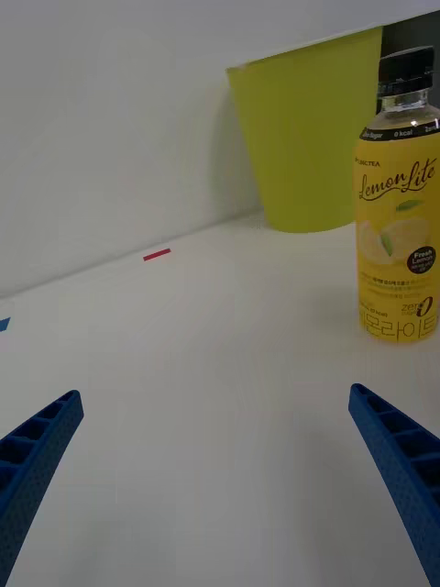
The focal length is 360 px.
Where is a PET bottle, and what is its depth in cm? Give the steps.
Position in the image: (397, 238)
Edges: (396, 53), (396, 341)
Span in pixels = 341 - 53 = 288 px
True span ≈ 20.3 cm
Depth = focal length * true span / span in pixels = 360 * 20.3 / 288 = 25.4 cm
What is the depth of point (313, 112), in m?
0.428
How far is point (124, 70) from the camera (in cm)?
49.1
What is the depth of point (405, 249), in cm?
25.2
